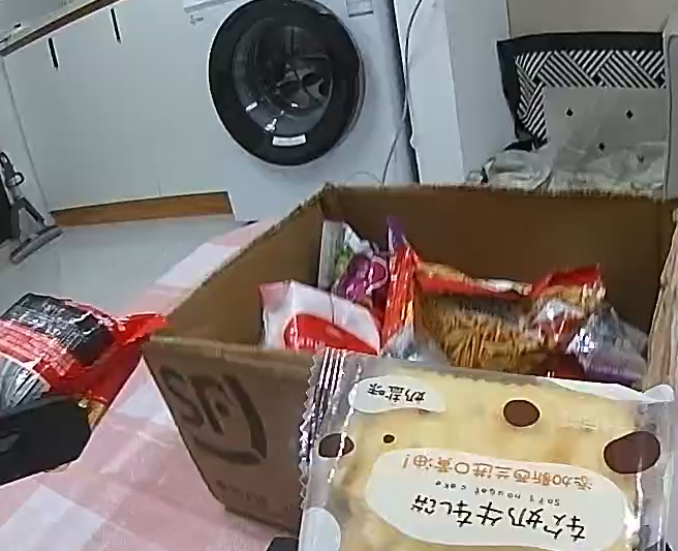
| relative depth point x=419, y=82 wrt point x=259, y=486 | 1.4 m |
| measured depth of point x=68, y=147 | 2.6 m |
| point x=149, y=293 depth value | 0.6 m |
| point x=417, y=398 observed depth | 0.1 m |
